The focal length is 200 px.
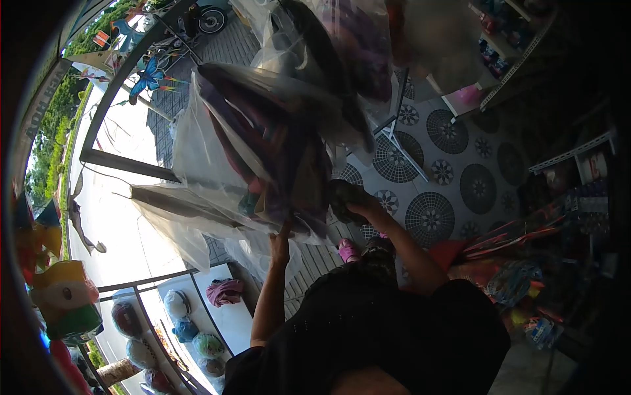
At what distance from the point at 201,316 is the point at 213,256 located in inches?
29.42

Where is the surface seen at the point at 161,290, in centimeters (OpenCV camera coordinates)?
(-128.8, 73.9, 115.2)

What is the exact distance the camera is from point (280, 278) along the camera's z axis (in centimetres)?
44.6

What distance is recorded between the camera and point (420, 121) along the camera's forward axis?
129.2 centimetres

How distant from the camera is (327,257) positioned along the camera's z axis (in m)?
1.358

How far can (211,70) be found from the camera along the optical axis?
0.211 m

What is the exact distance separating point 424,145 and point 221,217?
139.0cm

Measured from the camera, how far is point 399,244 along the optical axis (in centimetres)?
42.8

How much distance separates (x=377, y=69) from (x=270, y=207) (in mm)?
369

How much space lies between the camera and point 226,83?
24.6 centimetres

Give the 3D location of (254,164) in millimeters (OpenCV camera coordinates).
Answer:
(-116, -65, 349)

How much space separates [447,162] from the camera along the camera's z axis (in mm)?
1238

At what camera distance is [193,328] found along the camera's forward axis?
103.7 centimetres

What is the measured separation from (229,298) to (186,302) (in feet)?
1.365

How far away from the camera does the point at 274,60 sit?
1.130 ft

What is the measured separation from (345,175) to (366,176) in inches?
5.59

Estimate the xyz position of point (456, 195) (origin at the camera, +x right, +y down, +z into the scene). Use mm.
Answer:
(982, -40, 1197)
